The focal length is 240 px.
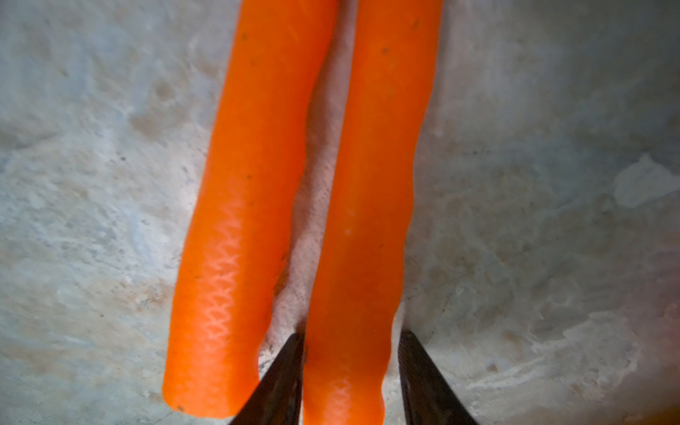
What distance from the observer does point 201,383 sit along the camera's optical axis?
70 mm

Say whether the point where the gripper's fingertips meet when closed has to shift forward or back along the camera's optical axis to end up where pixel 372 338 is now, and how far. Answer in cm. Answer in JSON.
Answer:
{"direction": "back", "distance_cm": 2.6}

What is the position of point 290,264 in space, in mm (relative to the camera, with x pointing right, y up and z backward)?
(-19, -17, -80)

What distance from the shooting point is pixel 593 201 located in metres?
0.070

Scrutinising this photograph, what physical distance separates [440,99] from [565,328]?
0.309ft

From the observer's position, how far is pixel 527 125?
6.3 centimetres

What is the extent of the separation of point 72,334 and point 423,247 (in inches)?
5.63

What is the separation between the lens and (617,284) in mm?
82

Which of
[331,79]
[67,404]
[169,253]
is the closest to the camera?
[331,79]

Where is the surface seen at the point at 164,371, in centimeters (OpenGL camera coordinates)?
(-8.1, -6.7, -10.5)

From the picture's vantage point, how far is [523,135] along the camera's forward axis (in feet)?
0.209

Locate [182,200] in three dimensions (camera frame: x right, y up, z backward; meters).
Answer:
(-0.050, 0.003, -0.073)

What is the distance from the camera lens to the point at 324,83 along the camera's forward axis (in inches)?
2.39

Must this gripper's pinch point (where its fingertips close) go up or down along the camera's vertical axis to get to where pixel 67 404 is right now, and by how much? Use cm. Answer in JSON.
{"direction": "down", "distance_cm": 3.8}

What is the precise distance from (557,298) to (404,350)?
5.7 cm

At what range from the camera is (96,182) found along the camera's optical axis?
0.071 metres

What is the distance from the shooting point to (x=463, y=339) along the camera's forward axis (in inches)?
3.65

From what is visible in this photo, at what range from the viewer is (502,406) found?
0.109 metres

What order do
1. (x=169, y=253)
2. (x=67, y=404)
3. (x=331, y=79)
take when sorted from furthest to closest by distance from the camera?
(x=67, y=404), (x=169, y=253), (x=331, y=79)

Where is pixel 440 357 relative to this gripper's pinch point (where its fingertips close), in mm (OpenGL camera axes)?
(38, -5, -2)

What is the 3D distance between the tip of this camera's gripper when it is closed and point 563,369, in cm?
9.0

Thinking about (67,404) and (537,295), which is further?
(67,404)

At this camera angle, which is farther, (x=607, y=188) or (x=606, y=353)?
(x=606, y=353)

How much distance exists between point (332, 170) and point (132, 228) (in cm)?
6.8

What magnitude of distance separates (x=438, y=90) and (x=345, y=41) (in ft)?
0.083

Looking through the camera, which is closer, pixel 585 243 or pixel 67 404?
pixel 585 243

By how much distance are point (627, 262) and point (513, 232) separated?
0.136 ft
